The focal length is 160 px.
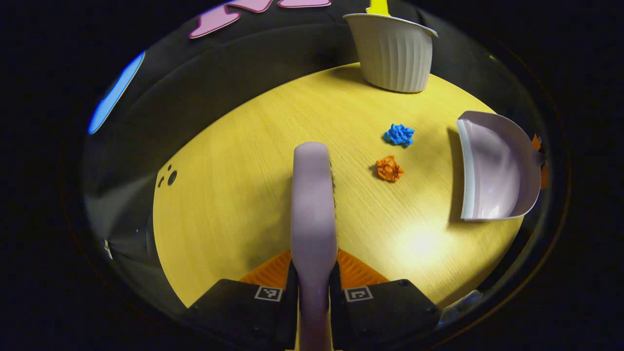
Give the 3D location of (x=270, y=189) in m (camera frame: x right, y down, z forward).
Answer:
(-0.057, 0.016, 0.213)

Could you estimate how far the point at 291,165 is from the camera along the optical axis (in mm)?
224

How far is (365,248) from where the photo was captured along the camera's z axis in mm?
151

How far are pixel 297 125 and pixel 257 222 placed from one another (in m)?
0.20

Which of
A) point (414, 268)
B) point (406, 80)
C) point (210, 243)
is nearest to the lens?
point (414, 268)

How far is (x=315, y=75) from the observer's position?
0.36 m

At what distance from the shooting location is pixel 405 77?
21.9cm

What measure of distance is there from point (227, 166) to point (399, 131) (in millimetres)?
293

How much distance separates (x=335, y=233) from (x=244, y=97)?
0.41m

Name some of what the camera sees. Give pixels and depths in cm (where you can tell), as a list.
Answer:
- orange paper wad (389, 169): 17.7 cm
- counter (234, 195): 22.1 cm
- garbage bin (393, 50)
- dustpan (492, 167)
- blue paper wad (399, 134): 19.2 cm
- small broom (314, 204): 12.4 cm

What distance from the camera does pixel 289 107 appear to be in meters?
0.30

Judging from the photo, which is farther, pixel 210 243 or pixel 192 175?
pixel 192 175

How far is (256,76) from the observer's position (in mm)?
288

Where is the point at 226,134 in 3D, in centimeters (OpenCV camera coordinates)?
(-19.1, -11.4, 30.3)

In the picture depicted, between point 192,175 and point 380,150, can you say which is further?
point 192,175

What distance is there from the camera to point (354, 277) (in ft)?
0.29

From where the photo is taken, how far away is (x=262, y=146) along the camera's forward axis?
259 mm

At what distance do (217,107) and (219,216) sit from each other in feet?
1.01
